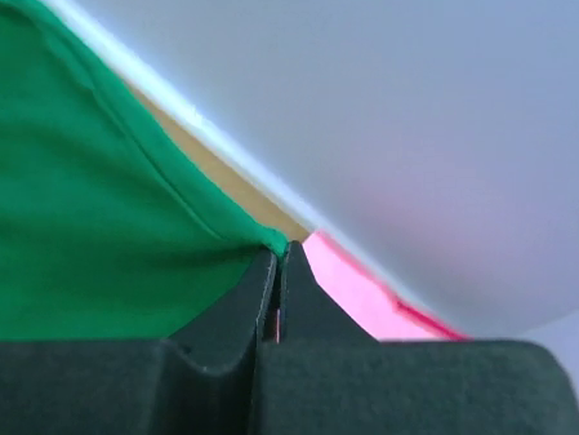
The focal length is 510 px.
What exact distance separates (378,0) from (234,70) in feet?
0.755

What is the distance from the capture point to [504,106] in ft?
1.689

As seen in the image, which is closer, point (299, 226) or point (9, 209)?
point (9, 209)

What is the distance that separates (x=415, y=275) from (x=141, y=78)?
493 mm

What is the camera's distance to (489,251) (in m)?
0.648

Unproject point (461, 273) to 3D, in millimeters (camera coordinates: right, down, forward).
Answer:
(237, 76, 696)

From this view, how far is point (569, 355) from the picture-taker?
603 millimetres

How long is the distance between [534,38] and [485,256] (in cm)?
29.7

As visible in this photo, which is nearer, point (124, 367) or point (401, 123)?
point (124, 367)

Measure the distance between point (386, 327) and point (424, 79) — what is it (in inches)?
11.60

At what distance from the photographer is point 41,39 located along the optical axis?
229mm

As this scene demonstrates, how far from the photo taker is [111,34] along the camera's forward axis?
734 millimetres

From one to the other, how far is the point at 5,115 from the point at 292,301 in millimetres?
187

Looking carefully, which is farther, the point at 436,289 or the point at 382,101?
the point at 436,289

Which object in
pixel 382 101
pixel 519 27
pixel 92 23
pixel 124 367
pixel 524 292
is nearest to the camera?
pixel 124 367

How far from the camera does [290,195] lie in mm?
749

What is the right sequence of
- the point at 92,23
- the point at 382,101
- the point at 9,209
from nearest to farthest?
the point at 9,209 → the point at 382,101 → the point at 92,23

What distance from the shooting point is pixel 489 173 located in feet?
1.887

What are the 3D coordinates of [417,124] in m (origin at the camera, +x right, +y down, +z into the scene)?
(0.149, -0.108, 0.581)

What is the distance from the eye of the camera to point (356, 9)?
0.528 meters

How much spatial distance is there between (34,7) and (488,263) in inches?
23.51

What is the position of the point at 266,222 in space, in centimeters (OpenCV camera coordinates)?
(-3.2, 0.6, 70.6)

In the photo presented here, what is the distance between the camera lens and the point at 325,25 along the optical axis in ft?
1.826
